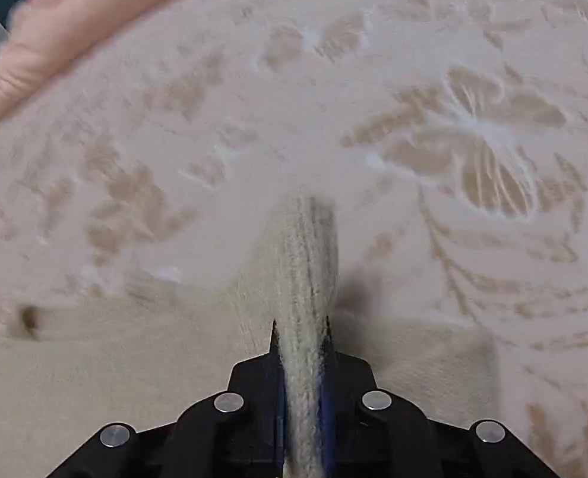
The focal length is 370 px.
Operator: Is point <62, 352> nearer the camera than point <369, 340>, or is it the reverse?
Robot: point <369, 340>
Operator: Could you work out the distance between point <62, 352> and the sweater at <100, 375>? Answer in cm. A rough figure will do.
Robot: 5
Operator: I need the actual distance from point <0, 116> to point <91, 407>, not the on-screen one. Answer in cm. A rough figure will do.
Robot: 103
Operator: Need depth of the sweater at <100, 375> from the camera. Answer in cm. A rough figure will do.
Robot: 20
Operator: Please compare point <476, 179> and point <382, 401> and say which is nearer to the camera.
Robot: point <382, 401>
